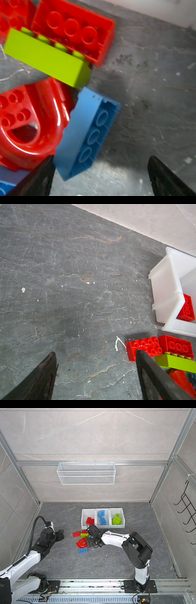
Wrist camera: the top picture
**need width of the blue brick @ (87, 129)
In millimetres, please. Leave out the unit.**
33

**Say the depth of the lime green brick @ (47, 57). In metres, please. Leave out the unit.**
0.084

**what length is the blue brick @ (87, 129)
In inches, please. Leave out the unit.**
2.5

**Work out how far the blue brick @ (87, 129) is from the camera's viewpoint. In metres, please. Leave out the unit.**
0.075

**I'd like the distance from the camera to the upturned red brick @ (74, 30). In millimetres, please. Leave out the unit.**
92

